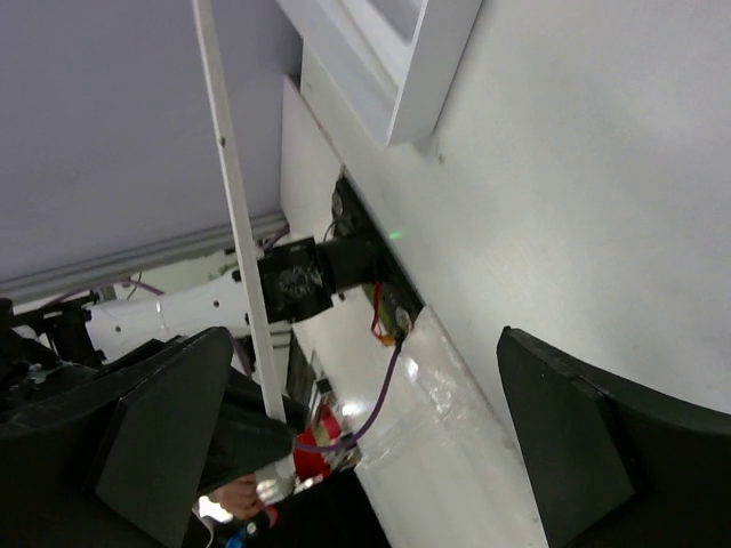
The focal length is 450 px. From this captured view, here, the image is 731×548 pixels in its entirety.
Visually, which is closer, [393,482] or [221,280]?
[221,280]

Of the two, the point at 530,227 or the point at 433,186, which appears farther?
the point at 433,186

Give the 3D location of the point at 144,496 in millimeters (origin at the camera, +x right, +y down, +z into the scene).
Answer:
(-45, 47, 93)

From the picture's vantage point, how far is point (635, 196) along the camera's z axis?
226 mm

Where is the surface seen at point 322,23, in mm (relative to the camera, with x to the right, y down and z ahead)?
(-39, -251, 451)

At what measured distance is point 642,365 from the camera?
251 millimetres

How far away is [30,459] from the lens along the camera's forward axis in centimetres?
6.2

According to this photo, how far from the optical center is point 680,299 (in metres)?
0.221

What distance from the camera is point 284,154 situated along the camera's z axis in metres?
0.722

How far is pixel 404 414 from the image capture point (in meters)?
0.582

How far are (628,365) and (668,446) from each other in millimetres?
227

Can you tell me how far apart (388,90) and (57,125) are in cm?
41.6

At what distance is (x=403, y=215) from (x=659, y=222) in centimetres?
25.2

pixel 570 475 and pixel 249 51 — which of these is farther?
pixel 249 51

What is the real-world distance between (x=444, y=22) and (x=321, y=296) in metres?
0.280

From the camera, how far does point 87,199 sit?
25.43 inches

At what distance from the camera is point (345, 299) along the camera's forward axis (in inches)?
26.11

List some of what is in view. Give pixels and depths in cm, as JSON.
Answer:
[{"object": "tray", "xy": [428, 67], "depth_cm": 30.2}]
